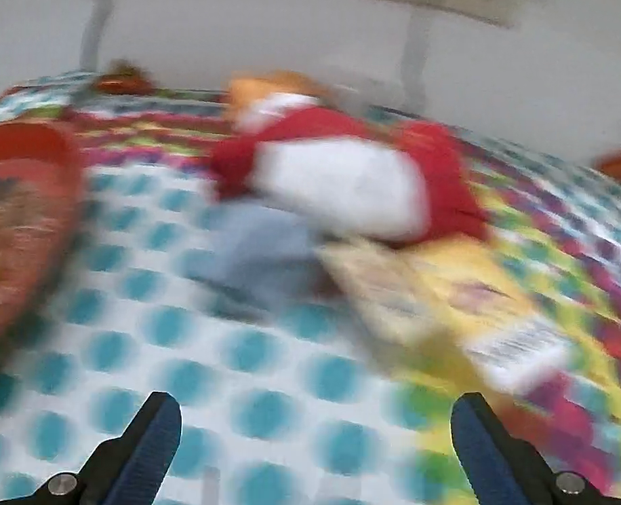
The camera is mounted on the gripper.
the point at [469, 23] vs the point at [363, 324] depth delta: 10.8 cm.
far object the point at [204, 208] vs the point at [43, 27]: The point at [43, 27].
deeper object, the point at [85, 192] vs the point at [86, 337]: The point at [85, 192].
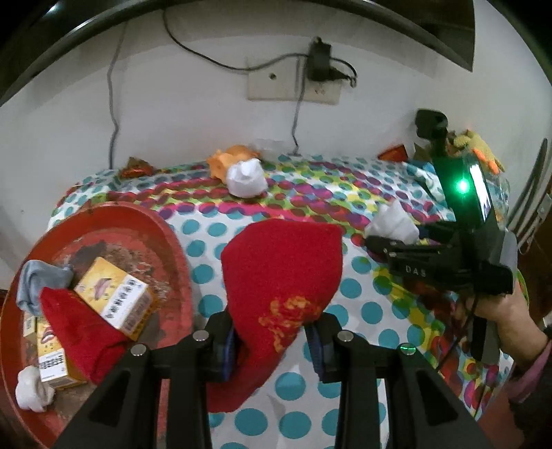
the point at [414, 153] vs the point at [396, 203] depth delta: 22.0 cm.
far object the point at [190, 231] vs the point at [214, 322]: The point at [190, 231].
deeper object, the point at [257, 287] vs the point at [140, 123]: The point at [140, 123].
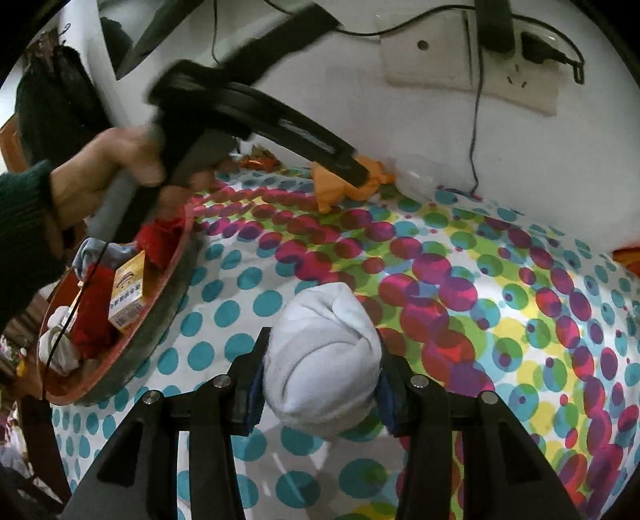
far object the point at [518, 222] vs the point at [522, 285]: The point at [518, 222].
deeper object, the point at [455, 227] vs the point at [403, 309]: The point at [455, 227].
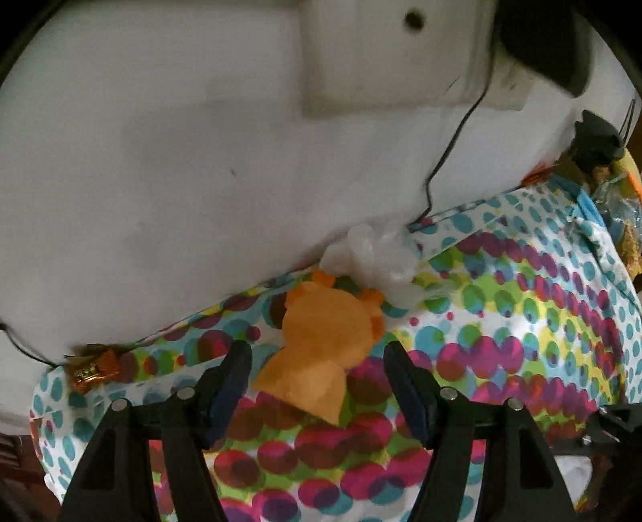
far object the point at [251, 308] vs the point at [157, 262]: The point at [251, 308].
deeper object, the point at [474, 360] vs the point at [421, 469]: The point at [474, 360].
